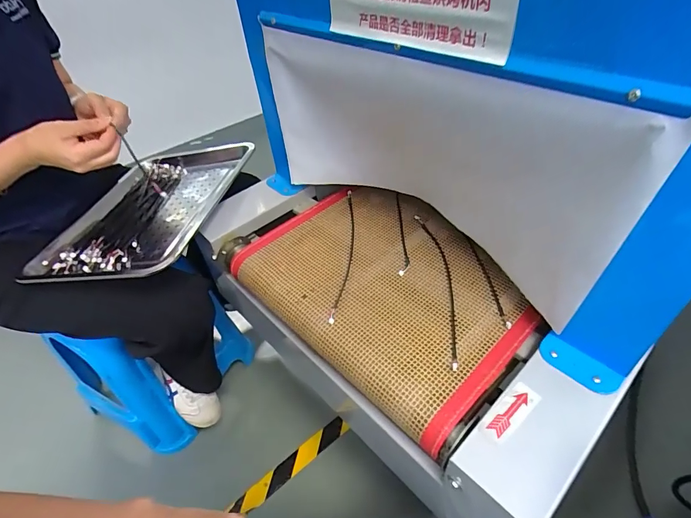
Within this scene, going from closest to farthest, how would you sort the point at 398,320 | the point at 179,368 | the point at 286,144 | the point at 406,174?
1. the point at 398,320
2. the point at 406,174
3. the point at 286,144
4. the point at 179,368

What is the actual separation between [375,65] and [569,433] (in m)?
0.424

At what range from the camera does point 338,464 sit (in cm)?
89.9

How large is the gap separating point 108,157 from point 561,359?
691 millimetres

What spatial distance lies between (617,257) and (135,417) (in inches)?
40.02

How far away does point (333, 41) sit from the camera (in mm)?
468

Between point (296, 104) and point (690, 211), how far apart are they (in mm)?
525

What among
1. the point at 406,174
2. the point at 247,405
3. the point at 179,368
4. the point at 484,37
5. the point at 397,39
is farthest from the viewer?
the point at 247,405

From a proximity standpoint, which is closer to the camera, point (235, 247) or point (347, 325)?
point (347, 325)

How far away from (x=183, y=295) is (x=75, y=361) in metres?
0.619

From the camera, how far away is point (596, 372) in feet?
1.327

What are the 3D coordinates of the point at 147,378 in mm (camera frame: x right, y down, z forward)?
(-447, 270, 880)

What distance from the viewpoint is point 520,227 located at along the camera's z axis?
0.467 m

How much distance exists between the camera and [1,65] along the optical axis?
2.064 feet

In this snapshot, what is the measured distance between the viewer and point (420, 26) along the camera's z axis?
369 mm

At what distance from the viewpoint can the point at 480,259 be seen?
534 mm

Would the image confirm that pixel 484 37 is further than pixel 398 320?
No

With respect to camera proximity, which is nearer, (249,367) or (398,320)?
(398,320)

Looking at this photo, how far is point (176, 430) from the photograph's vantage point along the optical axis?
95.7 cm

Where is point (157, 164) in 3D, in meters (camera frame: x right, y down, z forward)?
(-0.403, -0.201, 0.834)

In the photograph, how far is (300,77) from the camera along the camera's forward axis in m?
0.568

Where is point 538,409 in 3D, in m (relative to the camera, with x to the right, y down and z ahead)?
(0.190, 0.149, 0.384)

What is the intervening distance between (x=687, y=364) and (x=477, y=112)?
80.0 cm
